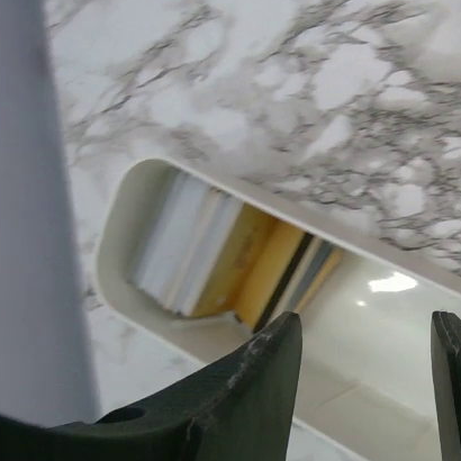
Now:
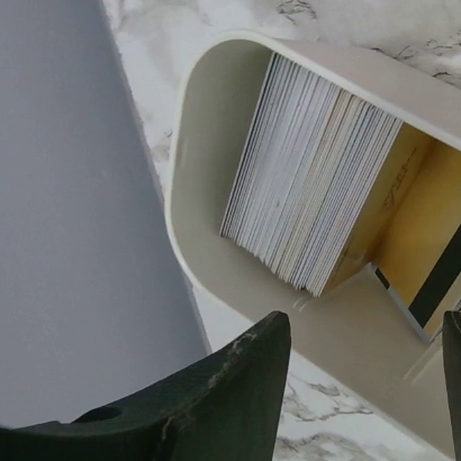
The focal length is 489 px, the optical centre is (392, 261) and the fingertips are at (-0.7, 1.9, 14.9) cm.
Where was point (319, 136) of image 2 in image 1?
[196, 215]
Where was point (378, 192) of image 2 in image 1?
[231, 249]
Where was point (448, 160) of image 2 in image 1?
[278, 236]
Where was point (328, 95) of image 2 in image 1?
[203, 192]
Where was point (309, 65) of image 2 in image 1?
[195, 173]
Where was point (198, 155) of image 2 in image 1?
[120, 226]
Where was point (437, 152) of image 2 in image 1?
[274, 230]
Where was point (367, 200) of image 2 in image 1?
[223, 252]
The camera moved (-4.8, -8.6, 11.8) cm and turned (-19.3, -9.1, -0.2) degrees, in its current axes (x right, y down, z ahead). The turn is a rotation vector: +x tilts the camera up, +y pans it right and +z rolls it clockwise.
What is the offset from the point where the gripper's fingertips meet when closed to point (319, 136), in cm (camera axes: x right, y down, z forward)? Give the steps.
Match in image 1: (196, 215)
Lens distortion: small
Corrected for the turn = (196, 215) rotated by (19.3, 9.1, 0.2) degrees = (269, 43)
Parallax in y = 43 - 136 = -93 px
Pixels from centre = 43 - 261 = -218 px
Depth = (focal length * move down - pixels from centre * move ahead) / parallax = (489 * (-8.6) - (-218) * 11.8) / (-93) = (-4205.4 - (-2572.4)) / (-93) = -1633 / (-93) = 17.6 cm
Right of the camera = (x - centre x) * depth / focal length = (319 - 392) * 17.6 / 489 = -2.6 cm
Down from the camera = (y - centre y) * depth / focal length = (136 - 261) * 17.6 / 489 = -4.5 cm
From the fingertips = (right, down, depth) - fingertips = (-2.6, -4.5, 17.6) - (-0.7, 1.9, 14.9) = (-1.9, -6.4, 2.7) cm
Would closing now pinch that exact spot? no
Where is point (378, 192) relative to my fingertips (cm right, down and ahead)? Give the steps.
Match in image 1: (231, 249)
Lens distortion: small
Corrected for the turn = (231, 249) rotated by (19.3, 9.1, 0.2) degrees = (307, 79)
Parallax in y = 79 - 192 = -113 px
Pixels from centre = 79 - 261 = -182 px
Depth = (focal length * move down - pixels from centre * move ahead) / parallax = (489 * (-8.6) - (-182) * 11.8) / (-113) = (-4205.4 - (-2147.6)) / (-113) = -2057.8 / (-113) = 18.2 cm
Right of the camera = (x - centre x) * depth / focal length = (378 - 392) * 18.2 / 489 = -0.5 cm
Down from the camera = (y - centre y) * depth / focal length = (192 - 261) * 18.2 / 489 = -2.6 cm
From the fingertips = (right, down, depth) - fingertips = (-0.5, -2.6, 18.2) - (-0.7, 1.9, 14.9) = (0.2, -4.5, 3.3) cm
Would closing now pinch that exact spot? no
